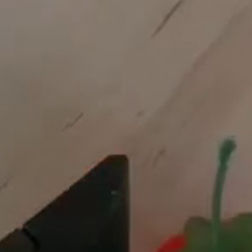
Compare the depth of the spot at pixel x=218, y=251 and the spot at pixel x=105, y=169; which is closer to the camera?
the spot at pixel x=105, y=169

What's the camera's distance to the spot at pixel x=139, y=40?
roughly 15.0 cm

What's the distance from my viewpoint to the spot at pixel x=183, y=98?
roughly 15.3 cm

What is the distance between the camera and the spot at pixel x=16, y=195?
roughly 14.4 cm

